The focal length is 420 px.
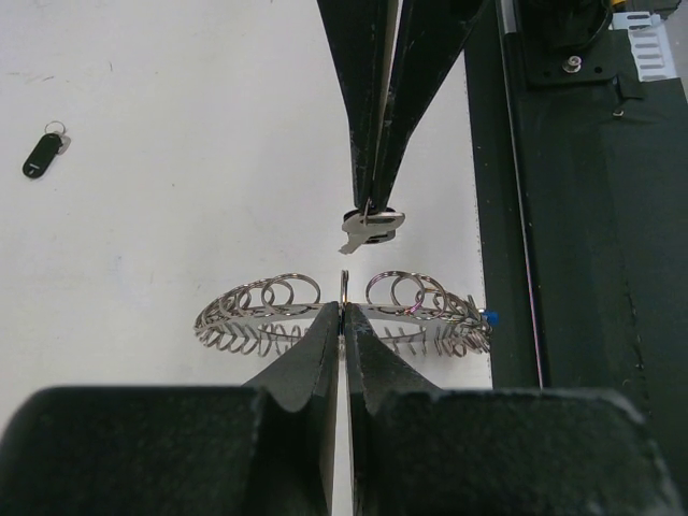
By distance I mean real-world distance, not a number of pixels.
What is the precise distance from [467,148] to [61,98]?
0.395 metres

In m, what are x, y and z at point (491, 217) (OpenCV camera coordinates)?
(0.114, -0.037, 0.331)

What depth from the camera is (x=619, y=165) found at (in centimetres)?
32.2

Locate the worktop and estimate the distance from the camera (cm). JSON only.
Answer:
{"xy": [161, 86], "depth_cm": 40.3}

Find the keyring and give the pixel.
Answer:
[269,312]

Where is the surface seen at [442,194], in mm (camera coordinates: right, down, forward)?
(77, -57, 337)

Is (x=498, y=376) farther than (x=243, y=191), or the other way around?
(x=243, y=191)

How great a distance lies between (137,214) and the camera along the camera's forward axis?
36.6 cm

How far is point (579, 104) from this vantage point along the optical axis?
34.1cm

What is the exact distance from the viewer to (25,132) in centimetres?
40.9

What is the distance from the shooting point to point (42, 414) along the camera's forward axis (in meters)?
0.033

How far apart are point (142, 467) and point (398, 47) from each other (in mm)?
110

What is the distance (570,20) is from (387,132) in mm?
330

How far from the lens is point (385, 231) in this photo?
174 millimetres

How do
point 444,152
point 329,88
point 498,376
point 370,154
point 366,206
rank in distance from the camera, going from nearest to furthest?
point 370,154 → point 366,206 → point 498,376 → point 444,152 → point 329,88

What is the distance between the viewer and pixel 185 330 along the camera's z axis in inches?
13.01

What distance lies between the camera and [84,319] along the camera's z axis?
1.128ft

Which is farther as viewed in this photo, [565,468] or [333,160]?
[333,160]

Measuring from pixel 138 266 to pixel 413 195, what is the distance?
236 mm
